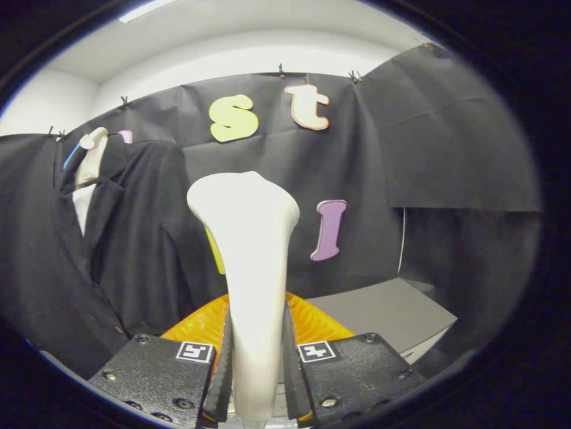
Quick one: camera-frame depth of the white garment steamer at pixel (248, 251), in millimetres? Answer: The z-distance from the camera to the white garment steamer at pixel (248, 251) is 119 mm.
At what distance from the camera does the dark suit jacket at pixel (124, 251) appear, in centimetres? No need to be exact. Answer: From where the picture was taken, the dark suit jacket at pixel (124, 251) is about 23 cm away.
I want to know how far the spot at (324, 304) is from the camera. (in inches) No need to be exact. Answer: The distance from the camera to the spot at (324, 304) is 18 in.
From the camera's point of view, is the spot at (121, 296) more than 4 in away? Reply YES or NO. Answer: YES
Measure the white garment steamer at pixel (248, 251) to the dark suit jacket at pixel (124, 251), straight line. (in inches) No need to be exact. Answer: The dark suit jacket at pixel (124, 251) lies at a distance from the white garment steamer at pixel (248, 251) of about 11 in.
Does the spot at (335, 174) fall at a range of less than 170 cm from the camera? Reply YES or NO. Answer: YES
